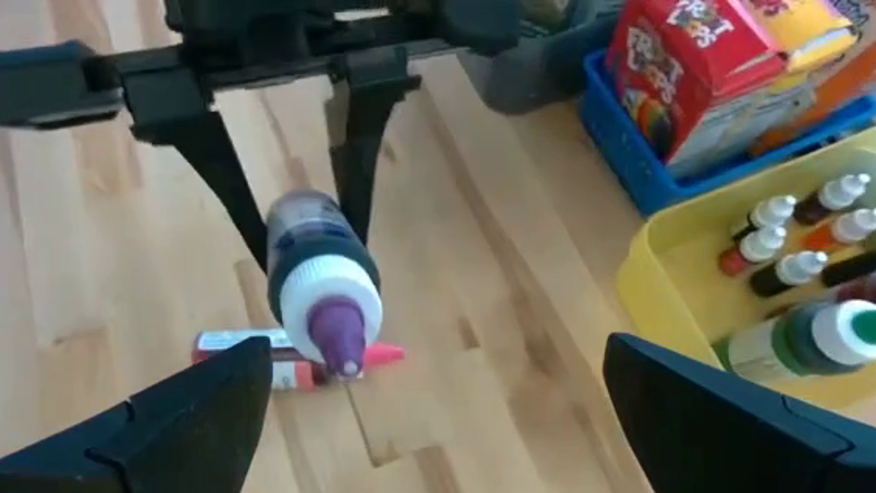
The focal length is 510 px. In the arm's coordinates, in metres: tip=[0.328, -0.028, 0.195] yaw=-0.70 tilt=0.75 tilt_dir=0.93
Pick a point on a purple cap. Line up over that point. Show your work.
Purple cap: at (335, 323)
Spot straight below the gripper: (437, 439)
Offset right in the picture ≈ -0.029 m
Offset up in the picture ≈ 0.014 m
Picture right, in the arm's axes = (cos(yaw), sin(yaw)) = (cos(-0.70), sin(-0.70)) = (0.765, -0.644)
Picture up, in the arm's axes = (-sin(yaw), cos(yaw)) = (0.644, 0.765)
Move = offset right × picture right + offset up × picture up = -0.029 × (0.765, -0.644) + 0.014 × (0.644, 0.765) = (-0.013, 0.029) m
Goal = tip + move = (0.328, -0.028) + (-0.013, 0.029) = (0.315, 0.001) m
Distance to move = √((-0.013)² + 0.029²) = 0.032 m
Lined up already (within 0.02 m)? 0.032 ≥ 0.02, so no
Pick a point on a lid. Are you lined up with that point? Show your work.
Lid: at (856, 341)
Spot straight below the gripper: (437, 439)
Offset right in the picture ≈ 0.185 m
Offset up in the picture ≈ 0.034 m
Picture right, in the arm's axes = (cos(yaw), sin(yaw)) = (cos(-0.70), sin(-0.70)) = (0.765, -0.644)
Picture up, in the arm's axes = (-sin(yaw), cos(yaw)) = (0.644, 0.765)
Move = offset right × picture right + offset up × picture up = 0.185 × (0.765, -0.644) + 0.034 × (0.644, 0.765) = (0.163, -0.093) m
Goal = tip + move = (0.328, -0.028) + (0.163, -0.093) = (0.491, -0.121) m
Distance to move = √(0.163² + (-0.093)²) = 0.188 m
Lined up (within 0.02 m)? 0.188 ≥ 0.02, so no
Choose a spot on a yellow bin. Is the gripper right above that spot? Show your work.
Yellow bin: at (679, 248)
Spot straight below the gripper: (437, 439)
Offset right in the picture ≈ 0.166 m
Offset up in the picture ≈ 0.123 m
Picture right, in the arm's axes = (cos(yaw), sin(yaw)) = (cos(-0.70), sin(-0.70)) = (0.765, -0.644)
Picture up, in the arm's axes = (-sin(yaw), cos(yaw)) = (0.644, 0.765)
Move = offset right × picture right + offset up × picture up = 0.166 × (0.765, -0.644) + 0.123 × (0.644, 0.765) = (0.206, -0.013) m
Goal = tip + move = (0.328, -0.028) + (0.206, -0.013) = (0.534, -0.041) m
Distance to move = √(0.206² + (-0.013)²) = 0.206 m
Lined up (within 0.02 m)? 0.206 ≥ 0.02, so no
